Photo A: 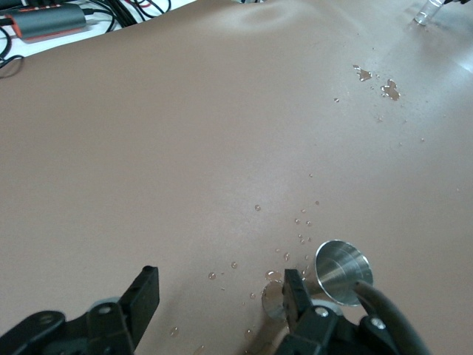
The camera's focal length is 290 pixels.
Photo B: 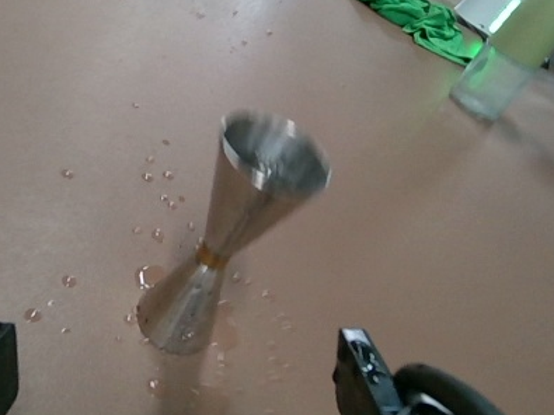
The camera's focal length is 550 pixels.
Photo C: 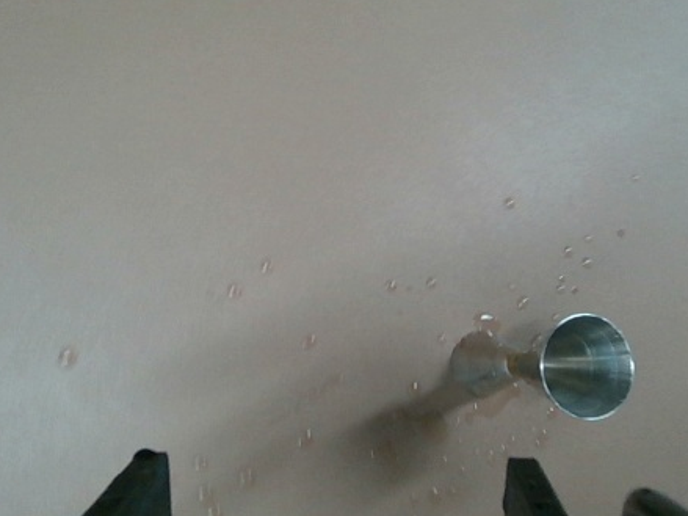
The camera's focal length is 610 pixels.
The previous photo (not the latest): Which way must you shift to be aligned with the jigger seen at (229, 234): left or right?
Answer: right
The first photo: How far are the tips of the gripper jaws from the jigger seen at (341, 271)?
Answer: 11 centimeters
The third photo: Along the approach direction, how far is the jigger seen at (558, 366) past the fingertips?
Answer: 14 centimeters
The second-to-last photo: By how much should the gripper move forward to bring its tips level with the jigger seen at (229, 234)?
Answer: 8 centimeters
